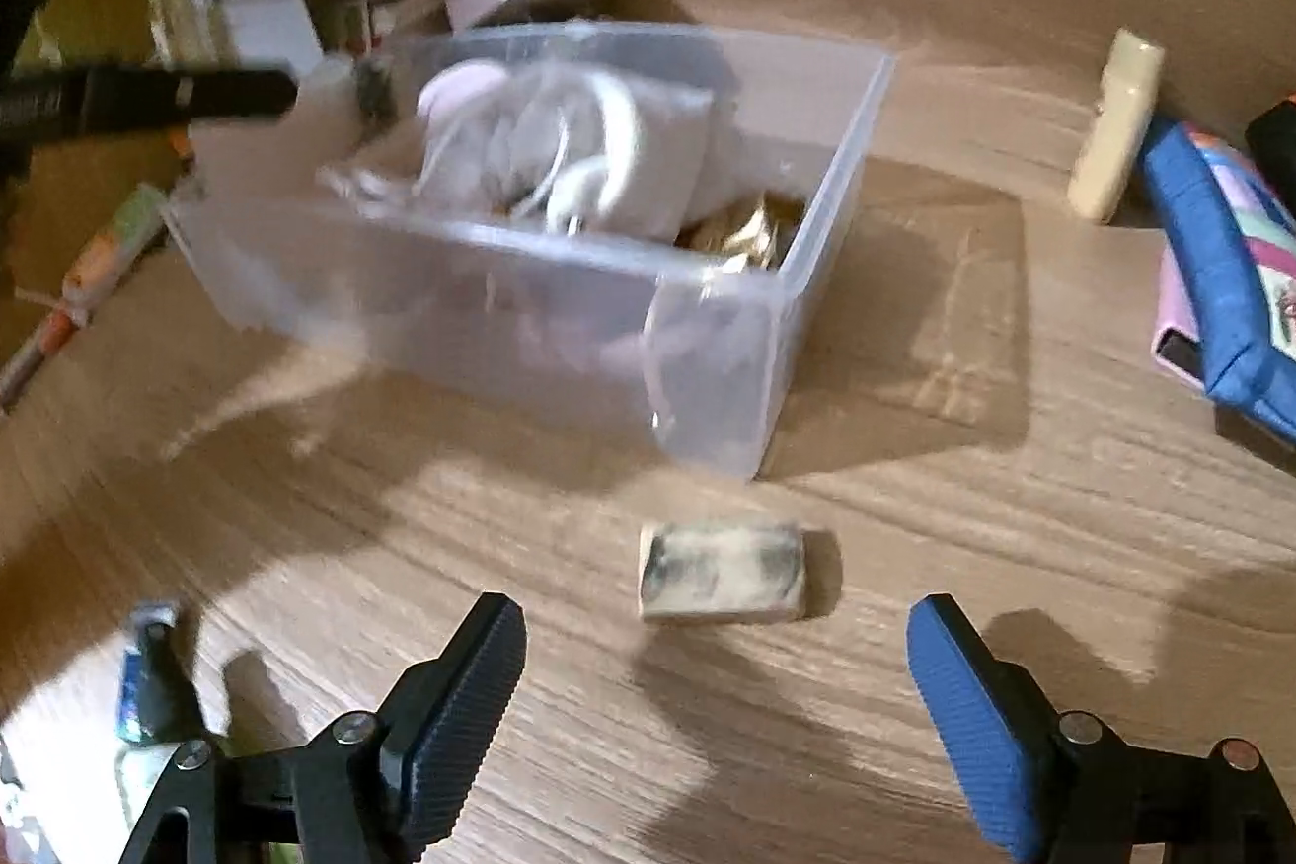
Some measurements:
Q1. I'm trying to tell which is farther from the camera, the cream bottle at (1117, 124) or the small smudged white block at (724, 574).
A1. Looks like the cream bottle.

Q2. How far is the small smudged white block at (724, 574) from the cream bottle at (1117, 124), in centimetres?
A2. roughly 26.3 cm

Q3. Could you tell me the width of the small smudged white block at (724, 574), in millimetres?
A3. Best guess: 24 mm.

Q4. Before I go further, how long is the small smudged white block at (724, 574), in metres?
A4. around 0.039 m

